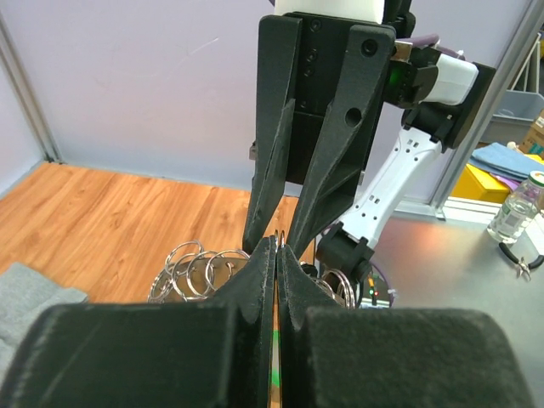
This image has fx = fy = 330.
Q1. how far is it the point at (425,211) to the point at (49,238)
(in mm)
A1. 841

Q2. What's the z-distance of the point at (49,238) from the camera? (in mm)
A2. 664

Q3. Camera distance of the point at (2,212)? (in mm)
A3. 705

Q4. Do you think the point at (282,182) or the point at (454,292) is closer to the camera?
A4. point at (282,182)

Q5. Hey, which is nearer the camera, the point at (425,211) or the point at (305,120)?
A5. point at (305,120)

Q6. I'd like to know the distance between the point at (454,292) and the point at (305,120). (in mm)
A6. 596

